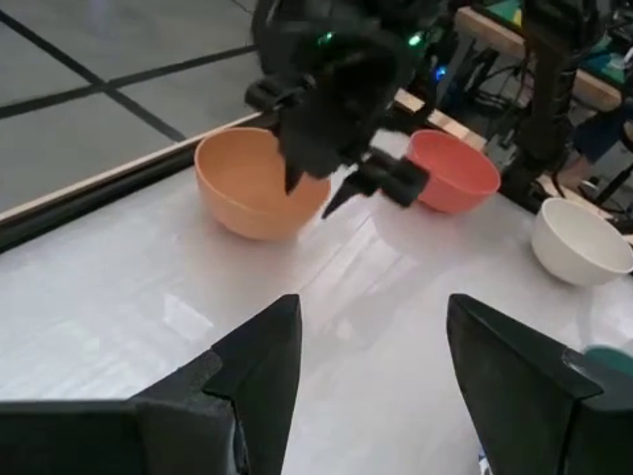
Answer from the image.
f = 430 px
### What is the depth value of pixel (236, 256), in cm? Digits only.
47.5

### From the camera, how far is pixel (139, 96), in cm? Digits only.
219.1

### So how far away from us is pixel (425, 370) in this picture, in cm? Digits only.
43.6

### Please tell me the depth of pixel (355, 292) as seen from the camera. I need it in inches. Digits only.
19.3

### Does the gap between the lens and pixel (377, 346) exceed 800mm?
no

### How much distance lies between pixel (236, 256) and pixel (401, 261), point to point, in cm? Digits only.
21.4

